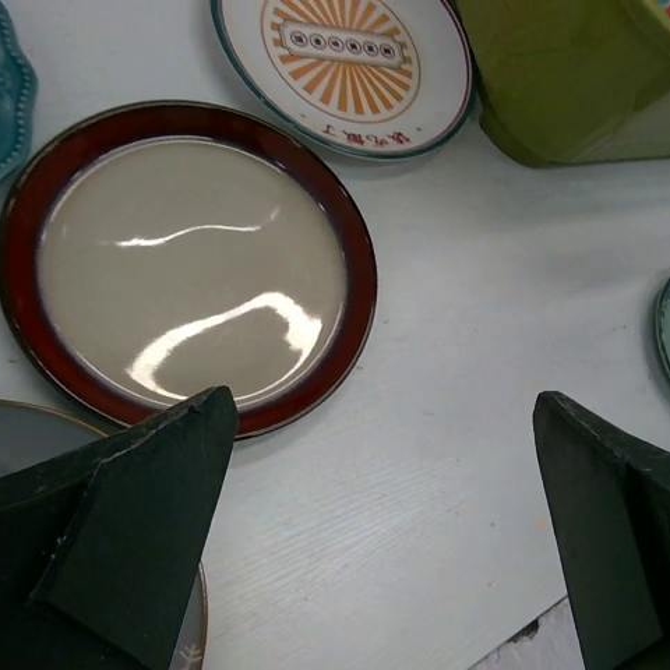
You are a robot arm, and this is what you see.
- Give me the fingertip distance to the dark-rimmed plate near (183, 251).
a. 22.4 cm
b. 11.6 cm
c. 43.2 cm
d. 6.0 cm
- a. 22.4 cm
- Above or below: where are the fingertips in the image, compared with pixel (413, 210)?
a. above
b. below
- b. below
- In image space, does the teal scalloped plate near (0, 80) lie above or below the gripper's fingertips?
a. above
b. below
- a. above
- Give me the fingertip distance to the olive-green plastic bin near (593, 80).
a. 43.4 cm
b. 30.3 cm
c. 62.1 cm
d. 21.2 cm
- b. 30.3 cm
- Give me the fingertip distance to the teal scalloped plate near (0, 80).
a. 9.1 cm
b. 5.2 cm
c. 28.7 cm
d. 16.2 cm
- c. 28.7 cm
